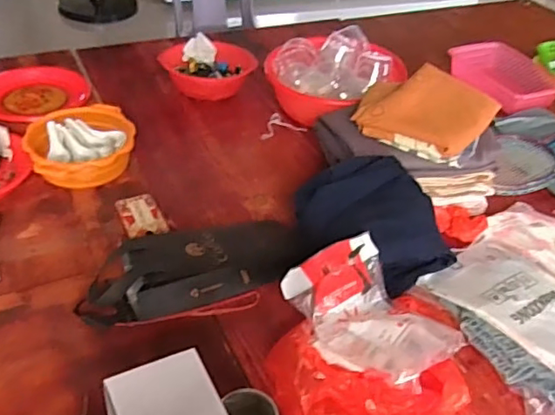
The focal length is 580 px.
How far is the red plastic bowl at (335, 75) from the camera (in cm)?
148.1
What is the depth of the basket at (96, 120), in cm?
123.5
